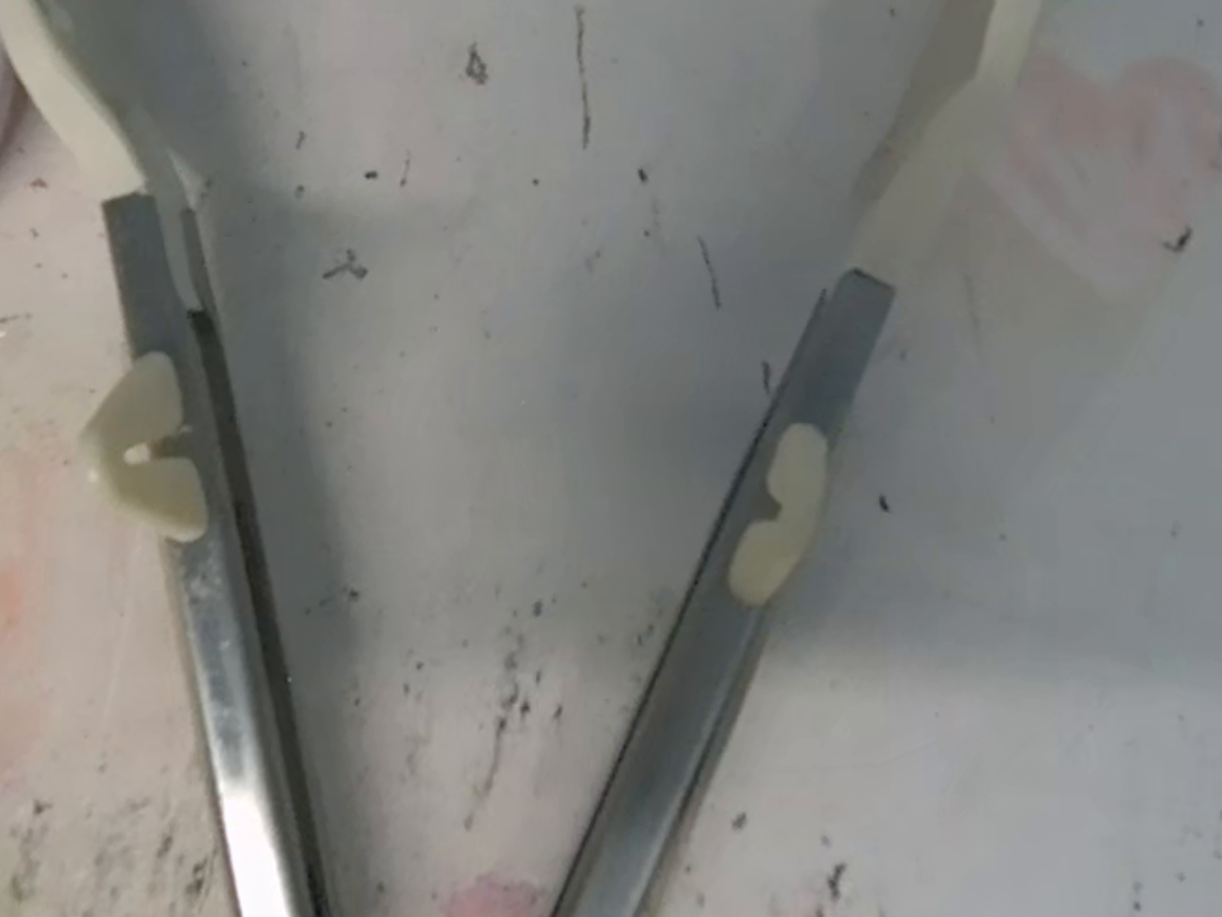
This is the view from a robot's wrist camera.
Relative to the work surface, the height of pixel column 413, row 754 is zero centimetres.
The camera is seventeen centimetres above the work surface.
